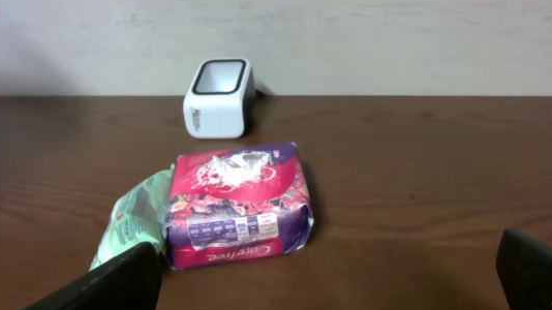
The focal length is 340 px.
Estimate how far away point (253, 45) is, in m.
0.576
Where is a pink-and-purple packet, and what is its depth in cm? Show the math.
Location: (239, 214)
Edges: (167, 214), (307, 193)
Size in pixels = √((307 − 167)² + (214 − 193)²) = 142 px
Actual size ≈ 12.0 cm
Depth = focal length × actual size ÷ size in pixels = 340 × 12.0 ÷ 142 = 28.7 cm
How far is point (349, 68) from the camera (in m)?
0.580
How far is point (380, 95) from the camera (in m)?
0.600
